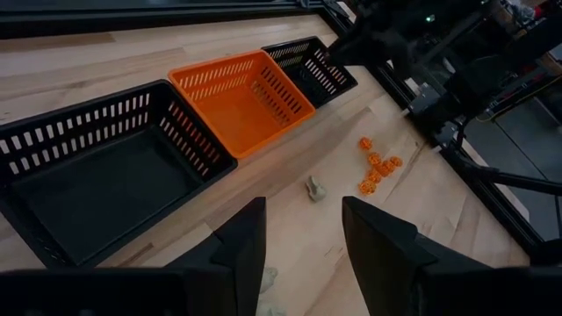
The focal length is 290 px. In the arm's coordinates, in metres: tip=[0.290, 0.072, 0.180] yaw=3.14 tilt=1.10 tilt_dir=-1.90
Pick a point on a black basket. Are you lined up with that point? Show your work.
Black basket: at (110, 159)
Where the gripper would land if it went straight down: (175, 300)
Offset right in the picture ≈ -0.087 m
Offset up in the picture ≈ 0.111 m
Picture right, in the arm's axes = (cos(yaw), sin(yaw)) = (cos(3.14), sin(3.14)) = (-1.000, 0.002)
Picture up, in the arm's axes = (-sin(yaw), cos(yaw)) = (-0.002, -1.000)
Move = offset right * picture right + offset up * picture up = -0.087 * (-1.000, 0.002) + 0.111 * (-0.002, -1.000) = (0.087, -0.111) m
Goal = tip + move = (0.290, 0.072) + (0.087, -0.111) = (0.377, -0.039) m
Length of the move = sqrt(0.087^2 + (-0.111)^2) = 0.141 m
Lined up (within 0.02 m)? 0.141 >= 0.02, so no
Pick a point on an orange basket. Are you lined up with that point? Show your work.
Orange basket: at (237, 88)
Where the gripper would land if it went straight down: (175, 300)
Offset right in the picture ≈ 0.019 m
Offset up in the picture ≈ 0.268 m
Picture right, in the arm's axes = (cos(yaw), sin(yaw)) = (cos(3.14), sin(3.14)) = (-1.000, 0.002)
Picture up, in the arm's axes = (-sin(yaw), cos(yaw)) = (-0.002, -1.000)
Move = offset right * picture right + offset up * picture up = 0.019 * (-1.000, 0.002) + 0.268 * (-0.002, -1.000) = (-0.020, -0.268) m
Goal = tip + move = (0.290, 0.072) + (-0.020, -0.268) = (0.270, -0.196) m
Length of the move = sqrt((-0.020)^2 + (-0.268)^2) = 0.269 m
Lined up (within 0.02 m)? 0.269 >= 0.02, so no
